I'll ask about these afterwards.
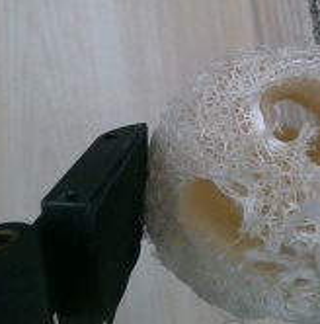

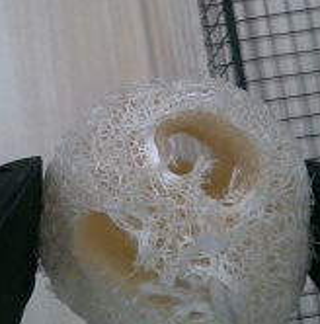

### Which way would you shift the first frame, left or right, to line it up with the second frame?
left

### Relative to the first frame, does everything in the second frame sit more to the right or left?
left

